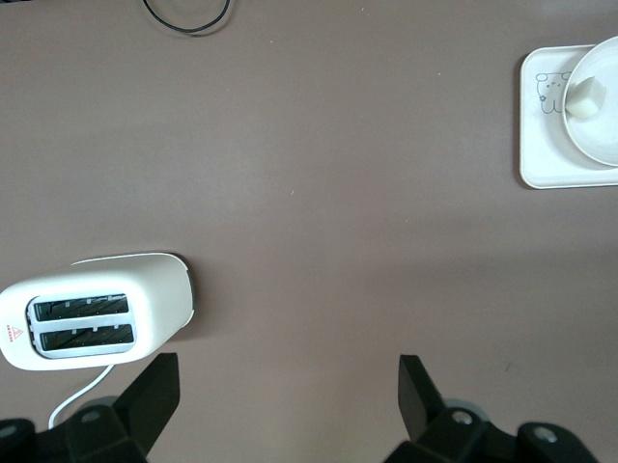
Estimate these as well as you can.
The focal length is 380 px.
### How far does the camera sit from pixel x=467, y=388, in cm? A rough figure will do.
66

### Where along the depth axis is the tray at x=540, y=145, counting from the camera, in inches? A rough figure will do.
24

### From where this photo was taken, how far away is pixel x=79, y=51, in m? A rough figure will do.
0.61

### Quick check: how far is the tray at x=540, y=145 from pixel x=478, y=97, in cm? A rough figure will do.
13

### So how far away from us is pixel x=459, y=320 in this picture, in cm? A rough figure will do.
65

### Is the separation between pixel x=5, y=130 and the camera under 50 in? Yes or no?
yes

